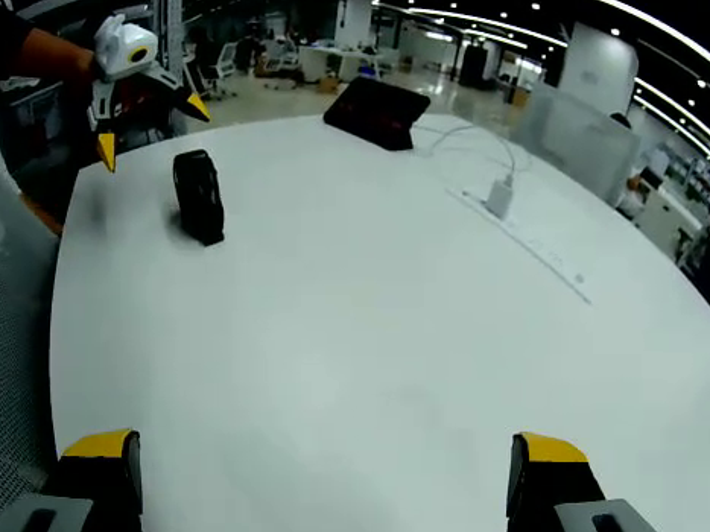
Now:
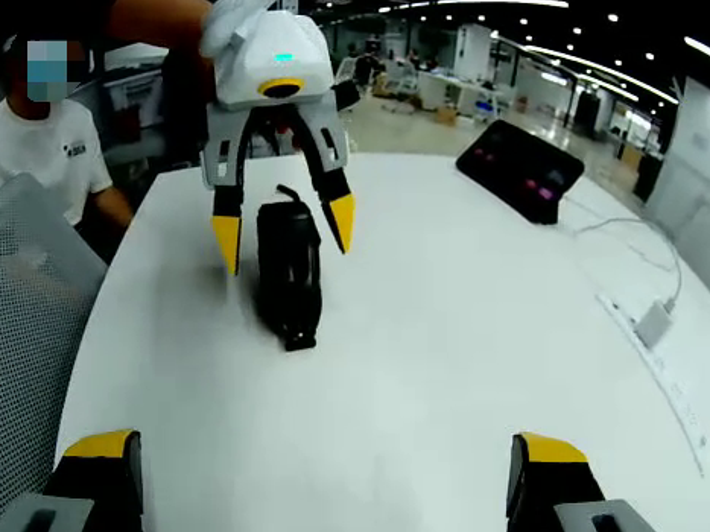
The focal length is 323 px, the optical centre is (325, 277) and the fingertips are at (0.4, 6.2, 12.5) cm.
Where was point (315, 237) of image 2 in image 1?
[212, 167]
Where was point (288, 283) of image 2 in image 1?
[199, 196]
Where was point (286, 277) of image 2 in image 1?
[198, 191]
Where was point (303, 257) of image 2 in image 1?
[206, 180]
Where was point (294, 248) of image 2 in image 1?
[200, 174]
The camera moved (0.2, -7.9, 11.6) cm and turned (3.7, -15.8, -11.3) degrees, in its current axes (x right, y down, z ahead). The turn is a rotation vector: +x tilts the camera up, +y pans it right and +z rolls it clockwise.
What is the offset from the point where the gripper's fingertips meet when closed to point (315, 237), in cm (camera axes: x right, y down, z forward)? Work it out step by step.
Match in image 1: (212, 167)
Lens distortion: too large to triangulate
Estimated depth: about 23.1 cm
Right of the camera = (x - centre x) * depth / focal length = (315 - 325) * 23.1 / 323 = -0.7 cm
Down from the camera = (y - centre y) * depth / focal length = (237 - 277) * 23.1 / 323 = -2.9 cm
Offset = (right, down, depth) - fingertips = (-0.7, -2.9, 23.1) - (0.4, 6.2, 12.5) = (-1.1, -9.1, 10.6) cm
Is that point where the fingertips would close? no
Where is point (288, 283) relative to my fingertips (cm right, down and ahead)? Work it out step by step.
Match in image 1: (199, 196)
Lens distortion: too large to triangulate
Estimated depth: about 23.4 cm
Right of the camera = (x - centre x) * depth / focal length = (288 - 325) * 23.4 / 323 = -2.7 cm
Down from the camera = (y - centre y) * depth / focal length = (283 - 277) * 23.4 / 323 = 0.4 cm
Offset = (right, down, depth) - fingertips = (-2.7, 0.4, 23.4) - (0.4, 6.2, 12.5) = (-3.1, -5.8, 10.9) cm
Is that point where the fingertips would close? no
